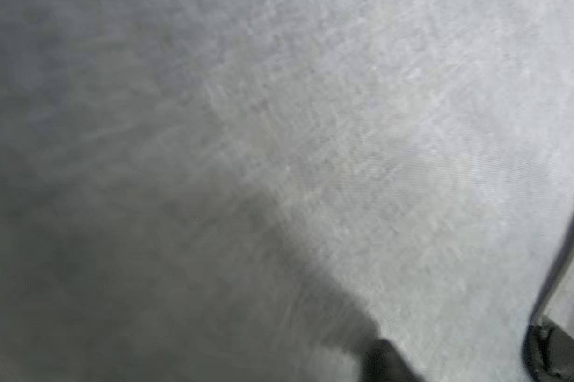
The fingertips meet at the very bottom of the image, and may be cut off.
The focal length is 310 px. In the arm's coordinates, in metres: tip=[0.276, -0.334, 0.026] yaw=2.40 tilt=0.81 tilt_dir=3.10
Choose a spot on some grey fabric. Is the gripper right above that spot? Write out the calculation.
Grey fabric: at (295, 111)
Where the gripper would land: (302, 365)
Gap right in the picture: about -0.011 m
Gap up in the picture: about 0.068 m
Picture right, in the arm's axes = (cos(yaw), sin(yaw)) = (cos(2.40), sin(2.40)) = (-0.737, 0.675)
Picture up, in the arm's axes = (-sin(yaw), cos(yaw)) = (-0.675, -0.737)
Move = gap right * picture right + gap up * picture up = -0.011 * (-0.737, 0.675) + 0.068 * (-0.675, -0.737) = (-0.038, -0.058) m
Goal = tip + move = (0.276, -0.334) + (-0.038, -0.058) = (0.238, -0.392) m
Distance to move = sqrt((-0.038)^2 + (-0.058)^2) = 0.069 m
Lined up (within 0.02 m)? 0.069 >= 0.02, so no
